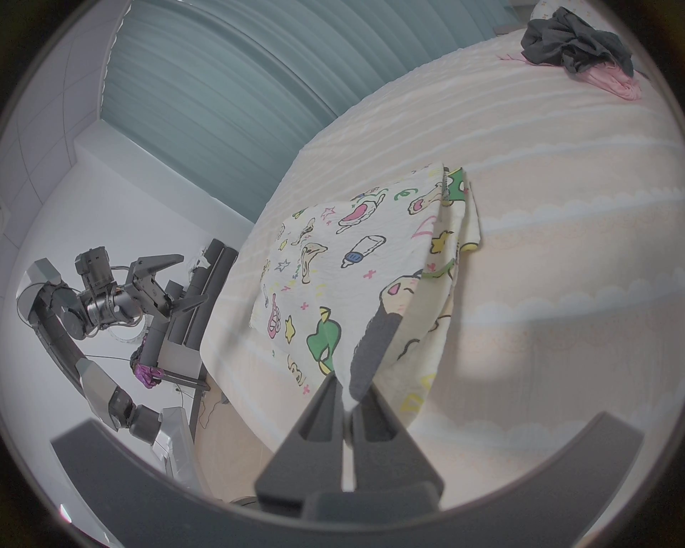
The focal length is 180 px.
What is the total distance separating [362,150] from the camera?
380 mm

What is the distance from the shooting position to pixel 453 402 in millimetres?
90

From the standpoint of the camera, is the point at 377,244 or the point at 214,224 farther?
the point at 214,224

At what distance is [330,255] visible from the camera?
149 mm

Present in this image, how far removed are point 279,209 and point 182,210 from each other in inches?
73.12

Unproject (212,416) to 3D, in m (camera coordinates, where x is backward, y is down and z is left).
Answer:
(-1.294, 1.390, 1.266)

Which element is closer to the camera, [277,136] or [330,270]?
[330,270]

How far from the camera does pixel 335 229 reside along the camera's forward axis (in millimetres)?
179

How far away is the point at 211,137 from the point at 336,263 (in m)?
2.027

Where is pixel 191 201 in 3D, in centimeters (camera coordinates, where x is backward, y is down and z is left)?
(-164.1, -82.1, 170.7)

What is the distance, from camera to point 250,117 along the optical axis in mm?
1096

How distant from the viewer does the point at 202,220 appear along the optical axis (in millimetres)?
1739

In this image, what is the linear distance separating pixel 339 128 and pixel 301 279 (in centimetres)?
85.5

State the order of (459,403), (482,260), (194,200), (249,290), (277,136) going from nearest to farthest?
1. (459,403)
2. (482,260)
3. (249,290)
4. (277,136)
5. (194,200)

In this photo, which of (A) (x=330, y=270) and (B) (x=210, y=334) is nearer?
(A) (x=330, y=270)

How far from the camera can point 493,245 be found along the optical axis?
0.117 m

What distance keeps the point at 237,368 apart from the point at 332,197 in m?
0.380

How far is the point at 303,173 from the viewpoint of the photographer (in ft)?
2.183

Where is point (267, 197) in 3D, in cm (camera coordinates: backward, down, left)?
(-185.1, -83.7, 82.0)

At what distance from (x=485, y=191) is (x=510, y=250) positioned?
69 millimetres

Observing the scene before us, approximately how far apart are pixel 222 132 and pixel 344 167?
1654 mm

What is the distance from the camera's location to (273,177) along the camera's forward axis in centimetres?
161.3

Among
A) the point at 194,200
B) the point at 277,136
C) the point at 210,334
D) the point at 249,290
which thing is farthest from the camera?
the point at 194,200
